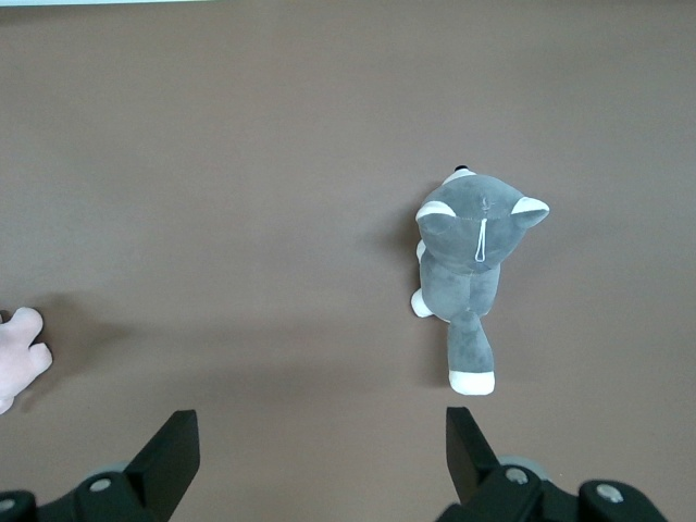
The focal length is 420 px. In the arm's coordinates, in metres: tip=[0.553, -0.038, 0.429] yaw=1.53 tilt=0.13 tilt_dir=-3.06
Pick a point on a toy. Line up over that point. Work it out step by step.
Toy: pixel (474, 218)
Going straight down, the gripper lands at: (345, 307)
Offset right in the image ≈ 0.140 m
Offset up in the image ≈ 0.108 m
Image right, in the arm's axes = (cos(yaw), sin(yaw)) = (cos(1.53), sin(1.53)) = (0.041, 0.999)
Image up, in the arm's axes = (-sin(yaw), cos(yaw)) = (-0.999, 0.041)
Move = offset right × image right + offset up × image up = 0.140 × (0.041, 0.999) + 0.108 × (-0.999, 0.041) = (-0.102, 0.144) m
Goal = tip + move = (0.553, -0.038) + (-0.102, 0.144) = (0.451, 0.106) m
Length of the move = √((-0.102)² + 0.144²) = 0.176 m
Lined up to begin with (within 0.02 m)? 0.176 ≥ 0.02, so no
